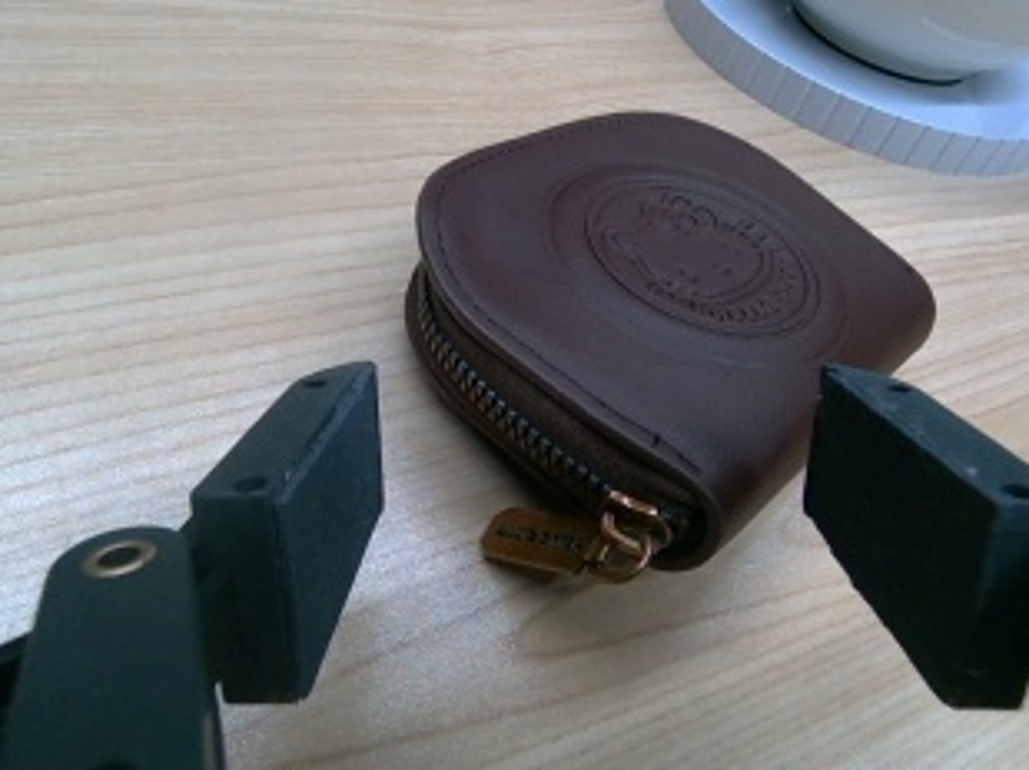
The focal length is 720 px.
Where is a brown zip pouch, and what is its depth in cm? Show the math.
Pixel: (648, 280)
Endpoints: (448, 166), (779, 488)
Span in pixels = √((779 − 448)² + (488 − 166)²) = 462 px
Actual span ≈ 8.5 cm
Depth = focal length × actual span ÷ span in pixels = 720 × 8.5 ÷ 462 = 13.2 cm
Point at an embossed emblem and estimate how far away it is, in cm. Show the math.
Pixel: (685, 247)
Endpoints: (588, 211), (813, 301)
Span in pixels = √((813 − 588)² + (301 − 211)²) = 242 px
Actual span ≈ 4.8 cm
Depth = focal length × actual span ÷ span in pixels = 720 × 4.8 ÷ 242 = 14.3 cm
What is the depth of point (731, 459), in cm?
11.1
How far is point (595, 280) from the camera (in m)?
0.130
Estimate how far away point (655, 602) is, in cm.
12.6
